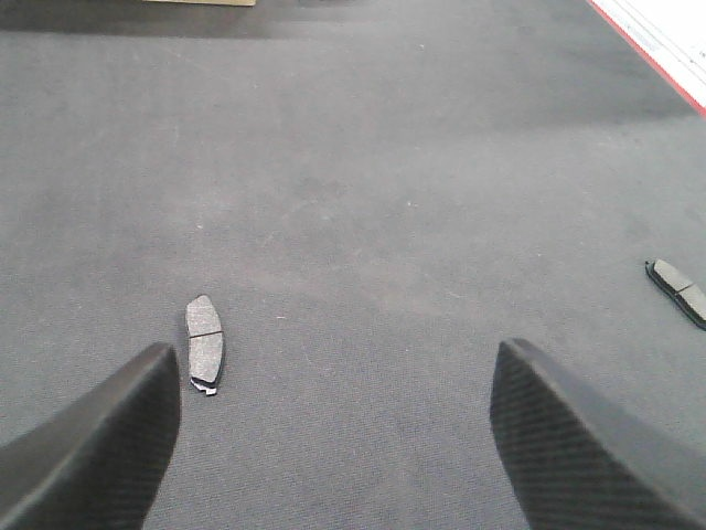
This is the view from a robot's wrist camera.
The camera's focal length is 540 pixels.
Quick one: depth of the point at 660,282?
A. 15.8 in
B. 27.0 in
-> B.
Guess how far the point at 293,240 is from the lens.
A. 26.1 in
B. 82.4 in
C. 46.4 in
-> A.
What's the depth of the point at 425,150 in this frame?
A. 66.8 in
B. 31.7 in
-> B.
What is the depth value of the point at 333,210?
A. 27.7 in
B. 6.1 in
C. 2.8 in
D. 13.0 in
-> A.
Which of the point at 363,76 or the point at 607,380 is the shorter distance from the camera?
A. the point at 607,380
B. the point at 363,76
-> A.
